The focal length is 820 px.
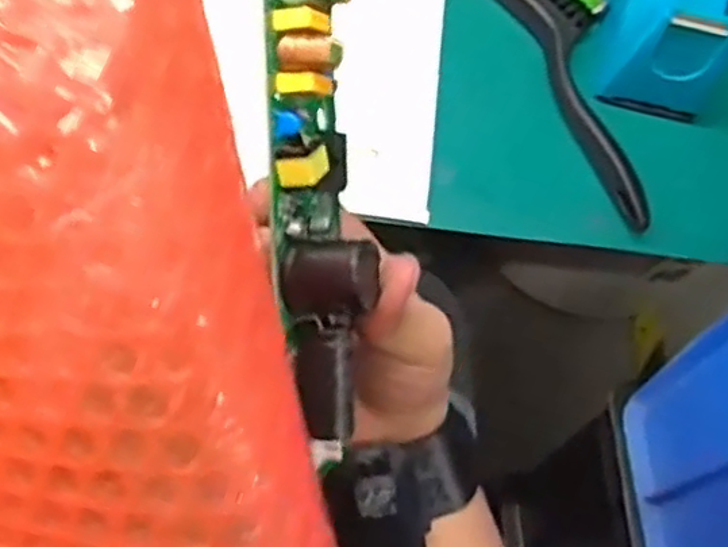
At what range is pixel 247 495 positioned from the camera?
0.16 metres

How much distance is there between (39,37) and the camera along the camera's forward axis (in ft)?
0.43

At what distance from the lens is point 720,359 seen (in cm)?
49.3

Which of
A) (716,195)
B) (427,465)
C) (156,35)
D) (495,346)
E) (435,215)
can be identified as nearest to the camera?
(156,35)

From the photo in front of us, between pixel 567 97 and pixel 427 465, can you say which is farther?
pixel 567 97

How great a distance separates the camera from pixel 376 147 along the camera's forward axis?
1.547 feet

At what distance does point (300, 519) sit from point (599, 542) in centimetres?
53.1

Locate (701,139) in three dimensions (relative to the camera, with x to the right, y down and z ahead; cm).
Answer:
(21.5, -8.6, 54.4)

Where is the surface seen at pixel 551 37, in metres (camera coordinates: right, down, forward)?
(0.113, -0.144, 0.508)

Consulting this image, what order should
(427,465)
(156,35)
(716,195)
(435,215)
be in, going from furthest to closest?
(716,195) > (435,215) > (427,465) > (156,35)

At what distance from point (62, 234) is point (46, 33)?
34 mm

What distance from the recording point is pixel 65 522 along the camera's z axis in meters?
0.16

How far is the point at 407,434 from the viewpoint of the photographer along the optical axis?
13.13 inches

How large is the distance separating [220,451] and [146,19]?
0.08 metres

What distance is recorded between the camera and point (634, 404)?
0.58 metres

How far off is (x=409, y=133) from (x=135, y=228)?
35.2 centimetres

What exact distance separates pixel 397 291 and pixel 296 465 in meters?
0.11

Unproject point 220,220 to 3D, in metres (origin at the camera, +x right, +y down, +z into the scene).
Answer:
(-0.027, -0.010, 0.150)

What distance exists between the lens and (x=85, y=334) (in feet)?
0.47

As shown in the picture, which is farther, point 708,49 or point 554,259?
point 554,259

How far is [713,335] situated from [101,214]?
0.45 meters

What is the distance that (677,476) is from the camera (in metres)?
0.53

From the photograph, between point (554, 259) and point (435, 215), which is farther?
point (554, 259)
